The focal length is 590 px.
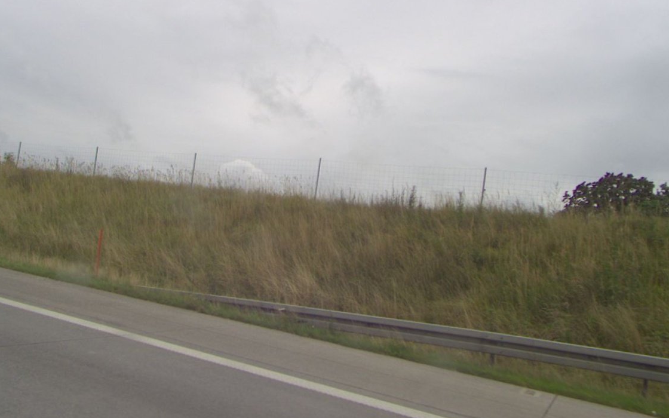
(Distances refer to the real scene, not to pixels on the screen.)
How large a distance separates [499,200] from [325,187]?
17.6 ft

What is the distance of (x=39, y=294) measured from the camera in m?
9.93

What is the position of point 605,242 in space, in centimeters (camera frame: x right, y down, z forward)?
(631, 78, 1457)

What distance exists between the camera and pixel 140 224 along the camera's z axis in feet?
61.5

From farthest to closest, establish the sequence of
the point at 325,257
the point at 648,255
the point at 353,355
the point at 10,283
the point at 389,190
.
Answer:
the point at 389,190, the point at 325,257, the point at 648,255, the point at 10,283, the point at 353,355

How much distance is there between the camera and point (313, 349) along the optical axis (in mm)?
8530

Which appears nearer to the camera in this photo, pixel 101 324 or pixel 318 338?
pixel 101 324

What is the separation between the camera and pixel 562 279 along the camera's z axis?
44.8 ft

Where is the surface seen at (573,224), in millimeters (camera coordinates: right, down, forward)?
(6110, 418, 15912)

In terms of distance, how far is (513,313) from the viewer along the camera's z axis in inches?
510

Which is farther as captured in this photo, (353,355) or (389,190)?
(389,190)

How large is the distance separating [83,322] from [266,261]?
796 centimetres

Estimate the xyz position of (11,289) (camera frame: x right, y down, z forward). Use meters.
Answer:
(-5.76, 1.38, 9.94)

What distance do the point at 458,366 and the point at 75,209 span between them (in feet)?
55.4

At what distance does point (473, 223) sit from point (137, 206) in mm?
11633

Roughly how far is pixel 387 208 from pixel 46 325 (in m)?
12.0

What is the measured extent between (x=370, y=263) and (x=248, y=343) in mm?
7477

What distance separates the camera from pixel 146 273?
1629cm

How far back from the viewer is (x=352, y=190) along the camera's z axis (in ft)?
61.0

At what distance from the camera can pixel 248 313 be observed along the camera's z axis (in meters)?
10.7

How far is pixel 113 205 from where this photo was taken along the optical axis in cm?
2060

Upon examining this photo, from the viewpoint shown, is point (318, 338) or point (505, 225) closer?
point (318, 338)

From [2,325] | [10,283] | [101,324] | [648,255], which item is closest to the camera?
[2,325]
